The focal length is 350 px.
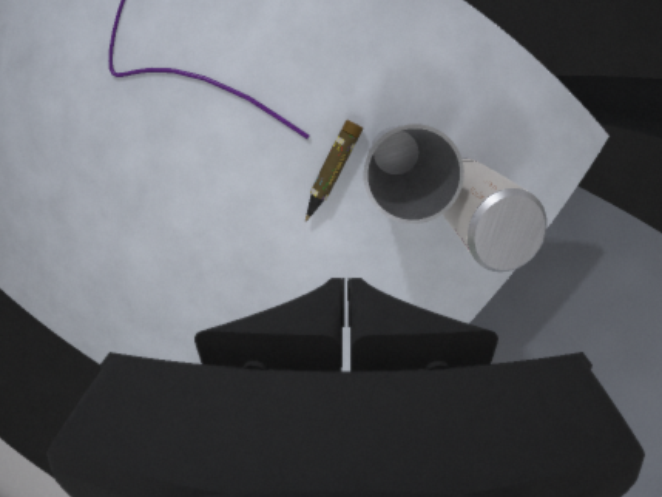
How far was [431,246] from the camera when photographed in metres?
0.365

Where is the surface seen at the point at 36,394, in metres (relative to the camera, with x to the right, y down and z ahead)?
(-2.029, 0.998, 1.639)

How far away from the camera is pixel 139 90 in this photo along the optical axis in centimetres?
30.6

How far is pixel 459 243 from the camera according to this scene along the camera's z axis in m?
0.362

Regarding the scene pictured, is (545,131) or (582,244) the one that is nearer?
(545,131)

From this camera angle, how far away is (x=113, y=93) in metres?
0.307

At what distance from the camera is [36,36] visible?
0.270 meters

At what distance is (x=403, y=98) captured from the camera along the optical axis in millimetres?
303

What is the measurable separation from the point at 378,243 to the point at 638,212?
125.1 centimetres

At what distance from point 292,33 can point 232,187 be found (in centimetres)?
16.7

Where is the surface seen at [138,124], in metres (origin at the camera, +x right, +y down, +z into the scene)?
(-0.210, -0.134, 0.322)

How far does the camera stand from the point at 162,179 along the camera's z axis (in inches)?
13.69

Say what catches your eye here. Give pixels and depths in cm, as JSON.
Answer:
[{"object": "can", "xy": [497, 219], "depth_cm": 22.2}, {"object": "cup", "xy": [412, 173], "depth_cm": 31.8}, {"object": "marker", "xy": [334, 165], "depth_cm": 31.7}]

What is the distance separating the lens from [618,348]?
43.4cm

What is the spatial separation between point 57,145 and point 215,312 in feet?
0.988

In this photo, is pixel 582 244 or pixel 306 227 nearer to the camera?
pixel 306 227

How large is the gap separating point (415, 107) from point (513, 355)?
613 mm

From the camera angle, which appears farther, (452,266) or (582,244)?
(582,244)
